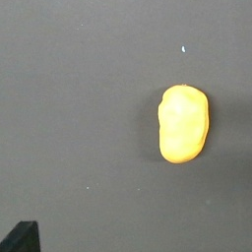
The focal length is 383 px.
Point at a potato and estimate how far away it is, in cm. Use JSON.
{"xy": [182, 123], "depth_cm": 42.2}
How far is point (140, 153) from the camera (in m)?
0.492
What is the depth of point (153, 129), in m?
0.486
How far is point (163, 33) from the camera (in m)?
0.461
